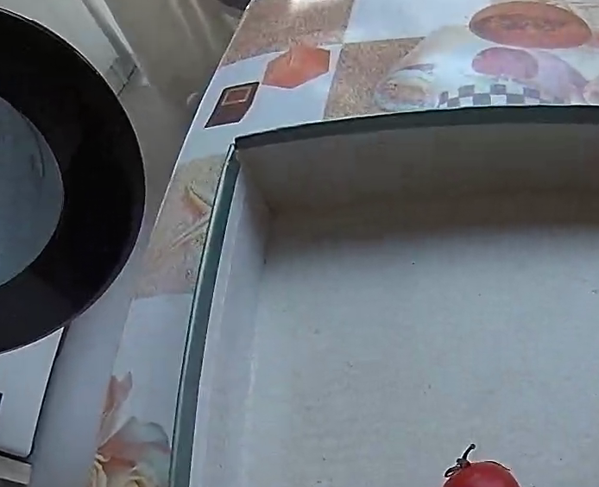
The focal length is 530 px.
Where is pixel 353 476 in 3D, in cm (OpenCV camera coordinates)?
(1.3, 5.9, 12.7)

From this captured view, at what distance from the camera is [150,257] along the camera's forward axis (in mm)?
198

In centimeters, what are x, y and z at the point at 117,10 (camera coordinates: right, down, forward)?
(-36.6, -46.7, 93.7)

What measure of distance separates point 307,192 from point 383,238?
1.14 inches

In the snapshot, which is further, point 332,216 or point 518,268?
point 332,216

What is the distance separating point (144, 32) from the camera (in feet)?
3.28

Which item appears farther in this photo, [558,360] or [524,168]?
[524,168]

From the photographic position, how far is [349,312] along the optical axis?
6.06 inches

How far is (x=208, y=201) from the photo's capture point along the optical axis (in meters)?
0.20

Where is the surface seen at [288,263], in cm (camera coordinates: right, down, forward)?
(-0.3, 0.6, 17.0)

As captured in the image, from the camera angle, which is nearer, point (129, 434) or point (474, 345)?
point (474, 345)

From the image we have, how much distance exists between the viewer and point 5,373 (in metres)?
0.75

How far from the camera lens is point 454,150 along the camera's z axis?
0.496ft

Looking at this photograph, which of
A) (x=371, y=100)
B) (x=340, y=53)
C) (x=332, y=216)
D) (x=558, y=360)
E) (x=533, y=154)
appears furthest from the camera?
(x=340, y=53)

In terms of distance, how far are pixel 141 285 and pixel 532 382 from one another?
0.453ft

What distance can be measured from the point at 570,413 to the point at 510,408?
16 mm

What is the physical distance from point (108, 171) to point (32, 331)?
11.81 inches

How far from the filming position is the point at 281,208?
0.18 m

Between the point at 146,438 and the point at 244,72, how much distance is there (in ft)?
0.54

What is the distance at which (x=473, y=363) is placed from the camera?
0.13 m

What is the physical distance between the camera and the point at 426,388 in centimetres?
13.4

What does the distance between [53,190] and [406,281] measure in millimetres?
473

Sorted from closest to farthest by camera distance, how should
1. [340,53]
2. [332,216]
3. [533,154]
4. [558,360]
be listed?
[558,360]
[533,154]
[332,216]
[340,53]
